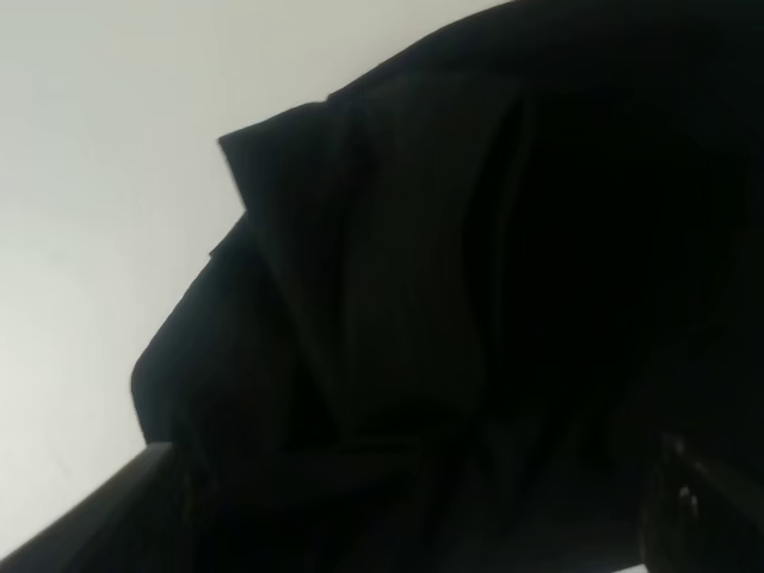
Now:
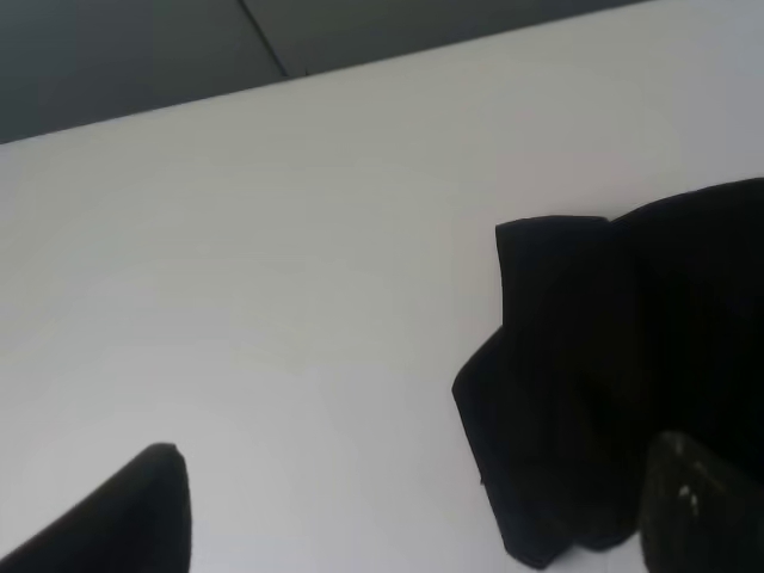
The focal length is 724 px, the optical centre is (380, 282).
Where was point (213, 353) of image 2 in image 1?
out of view
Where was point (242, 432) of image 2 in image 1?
out of view
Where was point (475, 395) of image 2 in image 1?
[153, 415]
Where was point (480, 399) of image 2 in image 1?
[161, 421]
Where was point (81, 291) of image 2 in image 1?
out of view
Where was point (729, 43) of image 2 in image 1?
out of view
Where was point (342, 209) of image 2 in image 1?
out of view
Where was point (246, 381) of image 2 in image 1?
out of view
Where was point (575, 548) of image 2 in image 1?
out of view
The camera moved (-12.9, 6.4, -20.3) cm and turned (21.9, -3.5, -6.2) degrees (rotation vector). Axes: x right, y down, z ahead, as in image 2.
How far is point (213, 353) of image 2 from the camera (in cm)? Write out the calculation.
In image 1: out of view, so can't triangulate
Estimated depth ≈ 47.8 cm
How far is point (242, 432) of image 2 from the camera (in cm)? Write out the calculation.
In image 1: out of view, so can't triangulate
Estimated depth ≈ 46.0 cm
